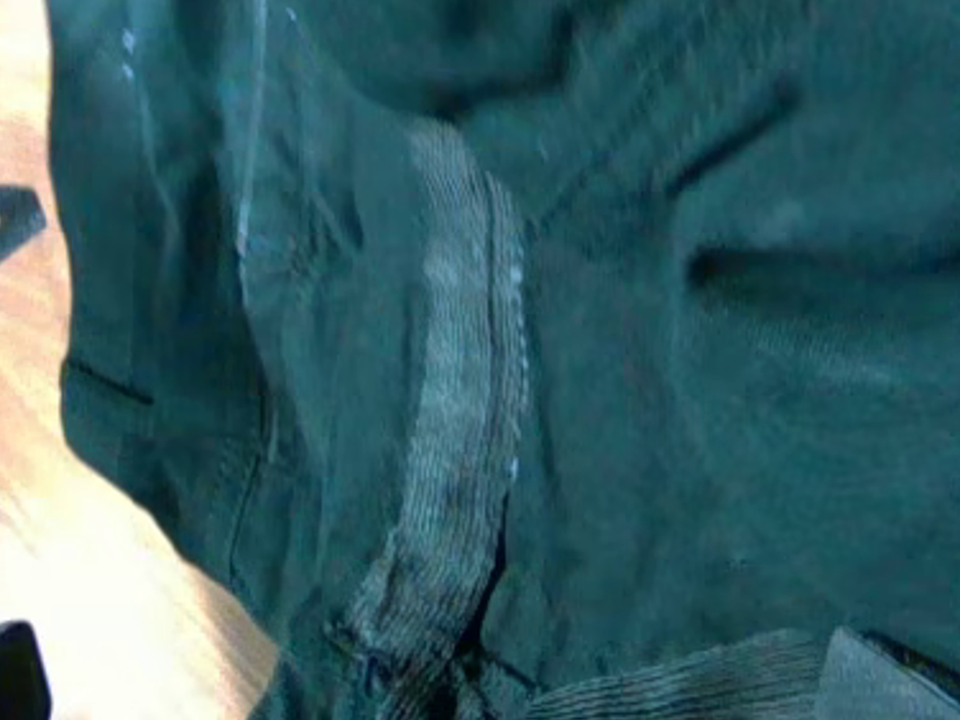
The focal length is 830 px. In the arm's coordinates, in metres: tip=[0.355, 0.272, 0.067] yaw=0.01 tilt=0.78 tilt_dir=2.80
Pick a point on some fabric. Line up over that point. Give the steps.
Fabric: pixel (455, 238)
Spot straight below the gripper: (670, 540)
Error right in the image ~ -0.047 m
Error up in the image ~ 0.046 m
Image right, in the arm's axes = (cos(yaw), sin(yaw)) = (cos(0.01), sin(0.01)) = (1.000, 0.010)
Image up, in the arm's axes = (-sin(yaw), cos(yaw)) = (-0.010, 1.000)
Move = error right * image right + error up * image up = -0.047 * (1.000, 0.010) + 0.046 * (-0.010, 1.000) = (-0.047, 0.046) m
Goal = tip + move = (0.355, 0.272) + (-0.047, 0.046) = (0.308, 0.318) m
Distance to move = sqrt((-0.047)**2 + 0.046**2) = 0.066 m
Lined up already (within 0.02 m)? 0.066 >= 0.02, so no
